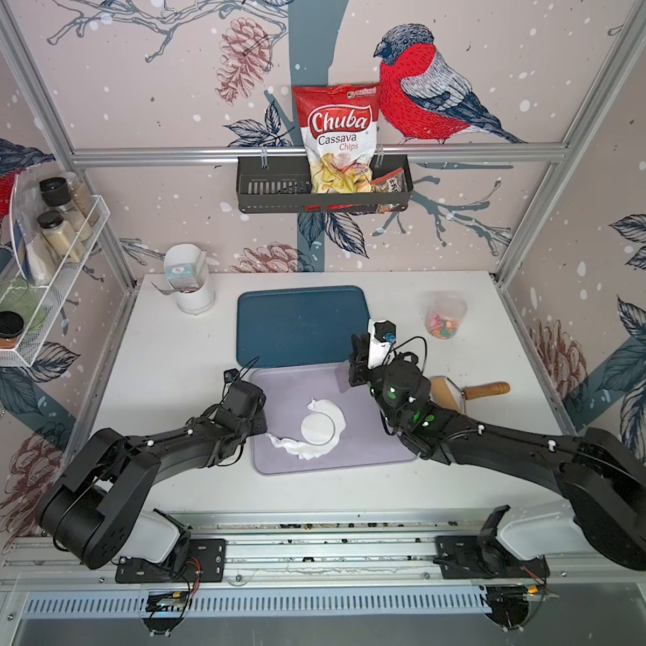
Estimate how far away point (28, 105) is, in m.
0.832
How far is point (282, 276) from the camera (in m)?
1.254
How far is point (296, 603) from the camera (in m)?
0.703
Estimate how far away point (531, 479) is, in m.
0.505
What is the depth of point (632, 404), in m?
0.800
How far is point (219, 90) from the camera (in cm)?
86.9
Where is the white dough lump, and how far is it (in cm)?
(307, 450), 86.8 cm
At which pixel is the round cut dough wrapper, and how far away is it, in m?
(317, 428), 0.911 m
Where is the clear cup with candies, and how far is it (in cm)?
(444, 313), 103.8 cm
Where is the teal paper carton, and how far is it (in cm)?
(182, 276), 106.2 cm
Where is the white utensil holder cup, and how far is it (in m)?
(199, 301), 1.121 m
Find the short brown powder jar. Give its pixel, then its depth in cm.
(5, 327), 60.3 cm
